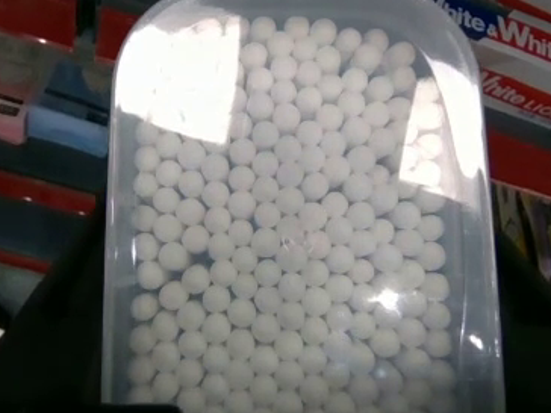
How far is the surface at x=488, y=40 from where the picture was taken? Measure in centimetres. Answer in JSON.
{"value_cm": 32.2}
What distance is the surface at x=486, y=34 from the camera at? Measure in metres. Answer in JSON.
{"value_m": 0.323}
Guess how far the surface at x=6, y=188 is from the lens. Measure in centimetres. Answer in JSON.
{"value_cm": 68.0}
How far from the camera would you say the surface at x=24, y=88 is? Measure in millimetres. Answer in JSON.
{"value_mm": 672}
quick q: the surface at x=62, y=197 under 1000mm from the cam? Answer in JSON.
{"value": true}
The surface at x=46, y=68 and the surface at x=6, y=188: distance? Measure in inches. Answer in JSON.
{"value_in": 7.1}
